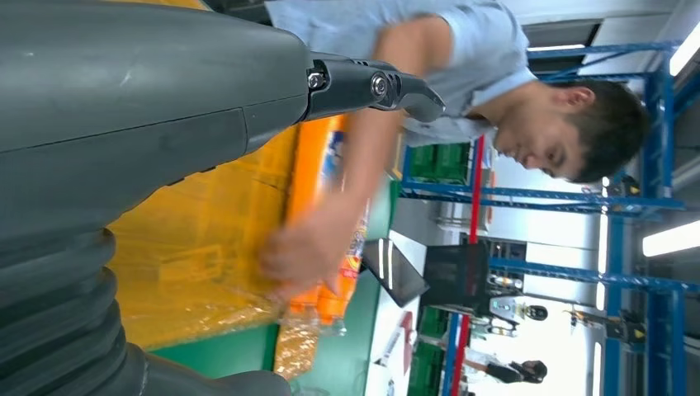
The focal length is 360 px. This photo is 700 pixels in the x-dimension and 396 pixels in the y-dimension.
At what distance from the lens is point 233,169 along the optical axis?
38.6 cm

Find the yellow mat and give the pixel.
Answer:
[190, 264]

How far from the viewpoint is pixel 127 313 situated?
28.5 cm
